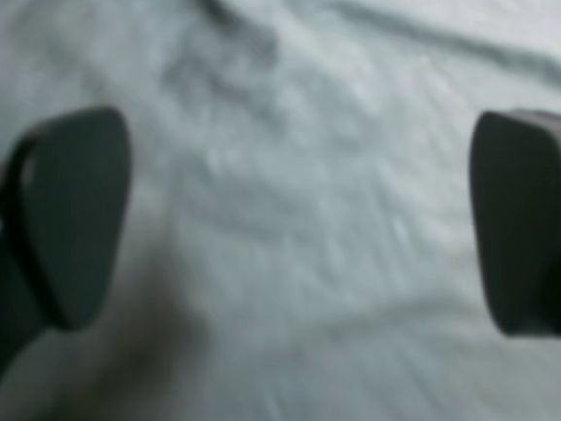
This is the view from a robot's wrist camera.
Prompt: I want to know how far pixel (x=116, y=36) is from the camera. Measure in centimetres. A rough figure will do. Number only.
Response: 15

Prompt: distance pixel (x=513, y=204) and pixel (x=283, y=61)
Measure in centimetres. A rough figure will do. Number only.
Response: 11

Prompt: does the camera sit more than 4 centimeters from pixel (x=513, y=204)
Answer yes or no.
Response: yes

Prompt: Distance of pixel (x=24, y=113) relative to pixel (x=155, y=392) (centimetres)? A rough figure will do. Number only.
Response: 9

